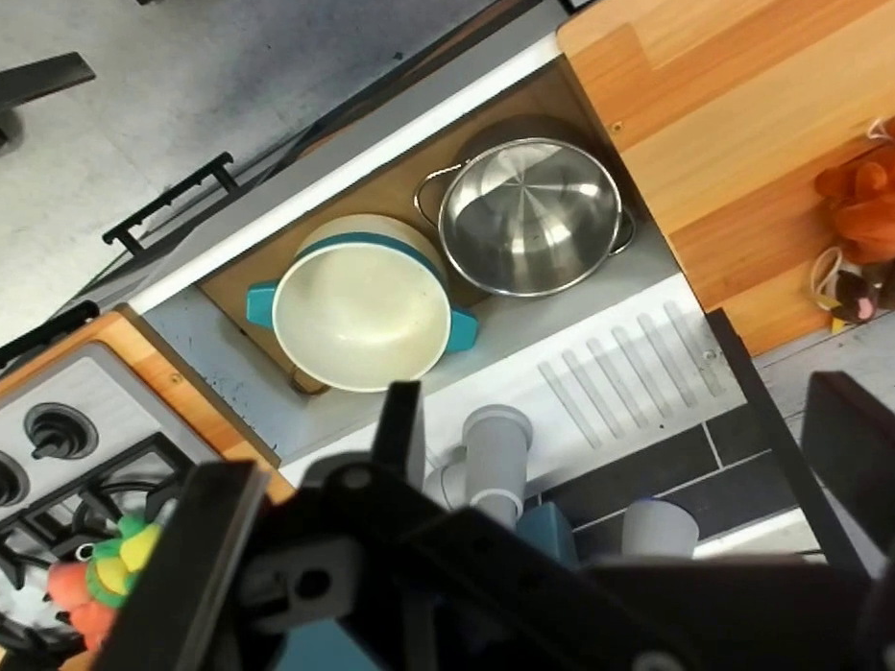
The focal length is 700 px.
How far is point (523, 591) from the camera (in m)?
0.082
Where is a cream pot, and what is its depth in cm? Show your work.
Position in the image: (361, 316)
Edges: (282, 349), (442, 263)
Size in pixels = sqrt((442 - 282)^2 + (349 - 263)^2) = 182 px
Physical size ≈ 13.3 cm
Depth = focal length * physical size / size in pixels = 700 * 13.3 / 182 = 51.2 cm
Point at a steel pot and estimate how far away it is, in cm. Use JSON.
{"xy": [532, 217], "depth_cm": 49.1}
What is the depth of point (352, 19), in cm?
91.8
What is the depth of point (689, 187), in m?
0.411
